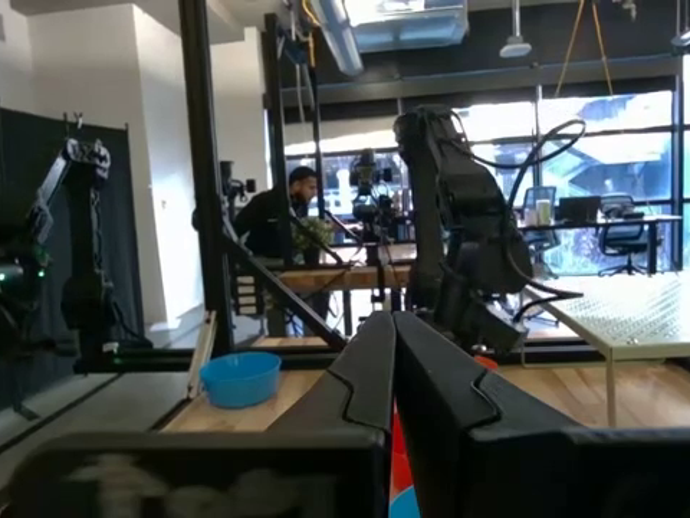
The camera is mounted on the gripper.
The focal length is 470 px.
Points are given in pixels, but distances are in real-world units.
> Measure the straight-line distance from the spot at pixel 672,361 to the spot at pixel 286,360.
About 0.61 meters
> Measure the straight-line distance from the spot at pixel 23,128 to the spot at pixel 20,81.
About 0.73 meters
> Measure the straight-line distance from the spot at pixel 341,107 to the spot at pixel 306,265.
About 3.03 meters
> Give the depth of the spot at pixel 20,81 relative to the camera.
About 3.42 meters
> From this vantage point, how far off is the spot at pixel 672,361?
About 0.70 meters
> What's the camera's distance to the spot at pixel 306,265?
About 2.01 meters
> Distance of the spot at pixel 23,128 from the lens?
About 2.97 meters
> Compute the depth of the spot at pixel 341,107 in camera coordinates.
About 4.62 meters
